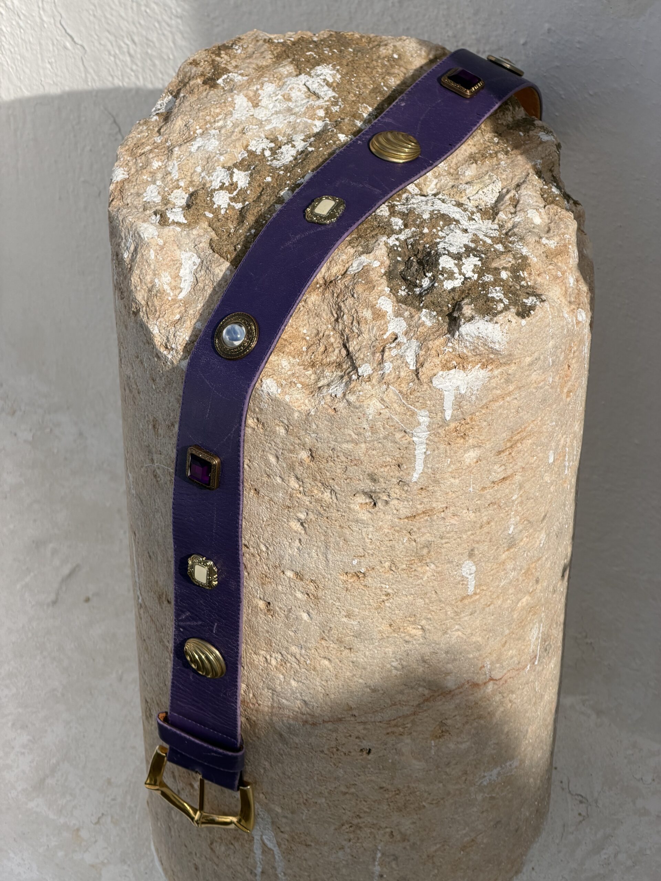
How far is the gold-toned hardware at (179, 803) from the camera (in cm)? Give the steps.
Edges: (148, 771), (254, 819)
True size ≈ 7.3 cm
Size in pixels = sqrt((254 - 148)^2 + (819 - 771)^2) = 116 px
Focal length ≈ 2540 px
Distance from the camera = focal length * true size / size in pixels = 2540 * 7.3 / 116 = 159.8 cm
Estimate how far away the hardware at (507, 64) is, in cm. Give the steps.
Edges: (487, 55), (524, 74)
True size ≈ 2.6 cm
Size in pixels = sqrt((524 - 487)^2 + (74 - 55)^2) = 42 px
Distance from the camera = focal length * true size / size in pixels = 2540 * 2.6 / 42 = 157.2 cm
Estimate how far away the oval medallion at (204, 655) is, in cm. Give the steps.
Edges: (186, 640), (222, 676)
True size ≈ 3.1 cm
Size in pixels = sqrt((222 - 186)^2 + (676 - 640)^2) = 51 px
Distance from the camera = focal length * true size / size in pixels = 2540 * 3.1 / 51 = 154.4 cm
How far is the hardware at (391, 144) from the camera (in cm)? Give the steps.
Edges: (369, 141), (420, 151)
True size ≈ 3.1 cm
Size in pixels = sqrt((420 - 369)^2 + (151 - 141)^2) = 52 px
Distance from the camera = focal length * true size / size in pixels = 2540 * 3.1 / 52 = 151.4 cm
